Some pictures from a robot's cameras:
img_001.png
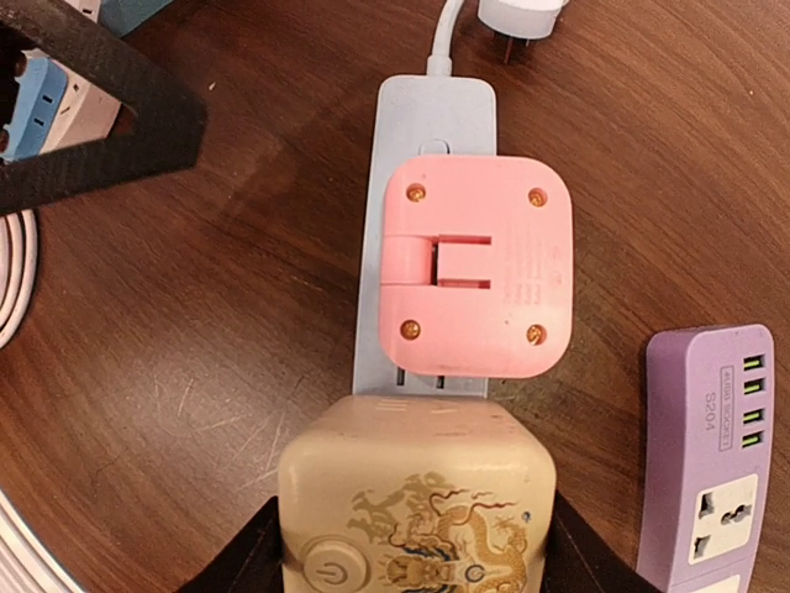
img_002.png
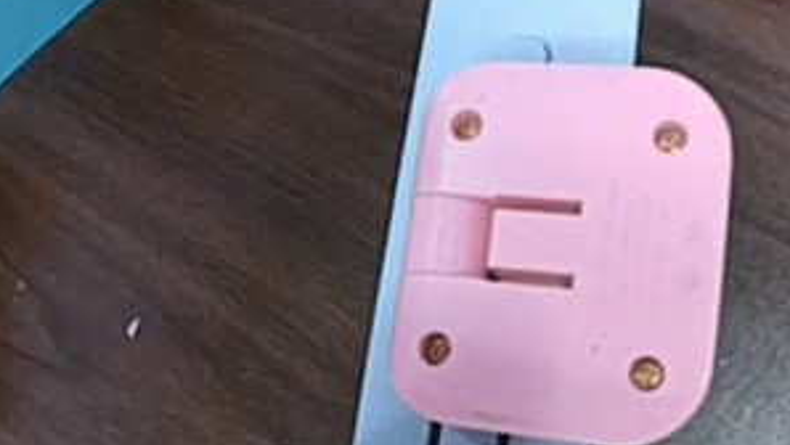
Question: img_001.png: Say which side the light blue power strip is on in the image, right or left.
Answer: left

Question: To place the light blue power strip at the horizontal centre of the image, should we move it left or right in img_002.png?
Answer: left

